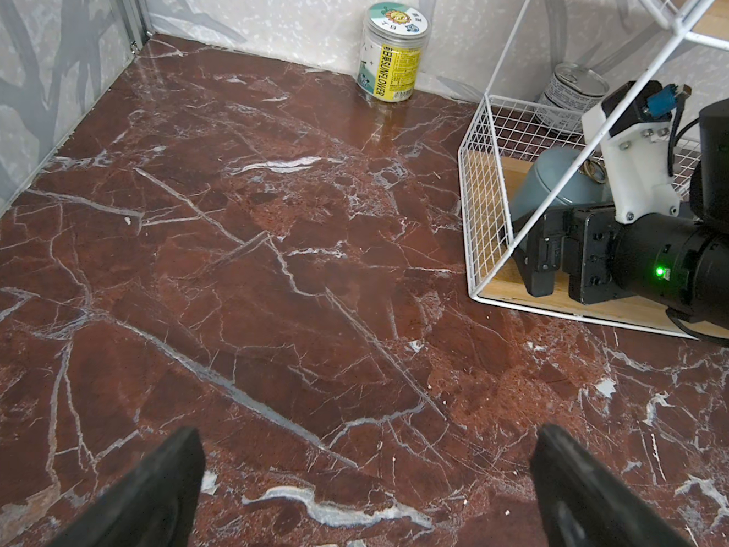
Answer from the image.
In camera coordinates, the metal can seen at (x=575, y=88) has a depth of 488 mm.
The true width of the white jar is 75 mm.
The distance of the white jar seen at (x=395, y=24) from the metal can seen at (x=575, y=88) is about 251 mm.
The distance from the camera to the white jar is 449 mm.
